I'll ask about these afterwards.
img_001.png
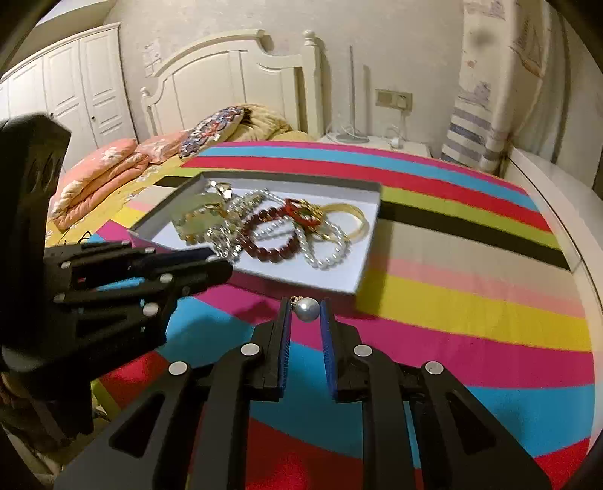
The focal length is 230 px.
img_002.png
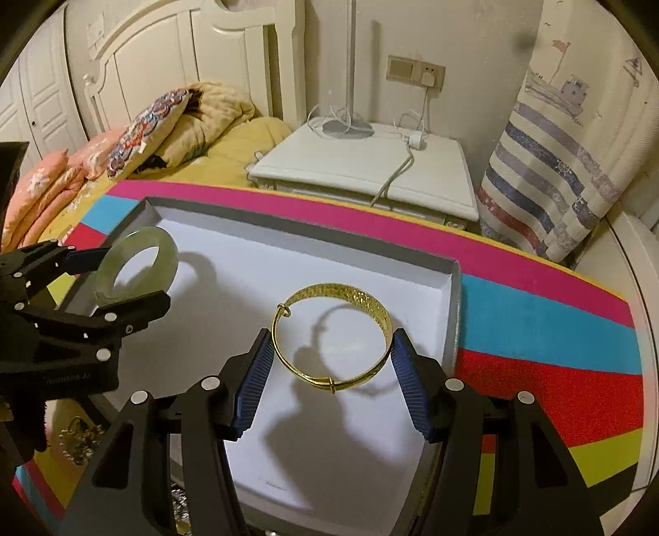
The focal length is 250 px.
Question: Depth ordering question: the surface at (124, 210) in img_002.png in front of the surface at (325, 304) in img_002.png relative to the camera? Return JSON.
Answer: {"answer": false}

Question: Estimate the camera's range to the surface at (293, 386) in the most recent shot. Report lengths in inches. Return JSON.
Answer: {"answer_in": 5.2}

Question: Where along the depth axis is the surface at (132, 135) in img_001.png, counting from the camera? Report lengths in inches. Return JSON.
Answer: {"answer_in": 66.4}

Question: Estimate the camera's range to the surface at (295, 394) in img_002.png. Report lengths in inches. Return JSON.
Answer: {"answer_in": 5.1}

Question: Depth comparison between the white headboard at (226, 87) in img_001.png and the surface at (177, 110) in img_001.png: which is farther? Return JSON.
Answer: {"answer": "surface at (177, 110) in img_001.png"}

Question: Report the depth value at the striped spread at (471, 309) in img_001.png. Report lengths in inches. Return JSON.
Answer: {"answer_in": 6.4}

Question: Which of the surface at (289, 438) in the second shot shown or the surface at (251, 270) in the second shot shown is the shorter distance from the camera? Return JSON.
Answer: {"answer": "surface at (289, 438) in the second shot shown"}

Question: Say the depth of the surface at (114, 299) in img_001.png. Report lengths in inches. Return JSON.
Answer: {"answer_in": 3.1}

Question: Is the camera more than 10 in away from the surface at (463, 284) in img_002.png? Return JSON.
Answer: {"answer": false}

